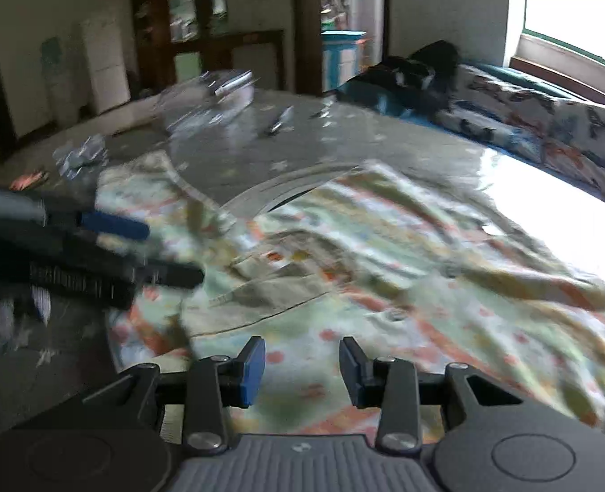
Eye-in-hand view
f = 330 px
Prompt: How far off is the surface at (166, 270) from the surface at (356, 62) in centimetres?
Response: ~389.6 cm

Prompt: Report the depth value at the surface at (166, 270). Answer in centimetres.
Response: ~16.9 cm

Prompt: Which one is closer to the lens, the surface at (40, 104) or the surface at (240, 462), in this image?
Response: the surface at (240, 462)

Prompt: Estimate how far from the lens the surface at (356, 62) is. Answer in centimetres.
Response: ~335.9 cm

Prompt: Tell me the distance between the camera and the surface at (310, 71). Answer in centimetres.
Response: ~256.1 cm

Prompt: From this vantage point, how far off is the surface at (153, 231) in centimetres?
Response: ~29.0 cm

Prompt: What depth does the camera see the surface at (355, 201) at in centimetres?
Response: ~33.0 cm

Prompt: How far is the surface at (240, 462) away from the surface at (40, 104) in centimetres?
Response: ~488.8 cm

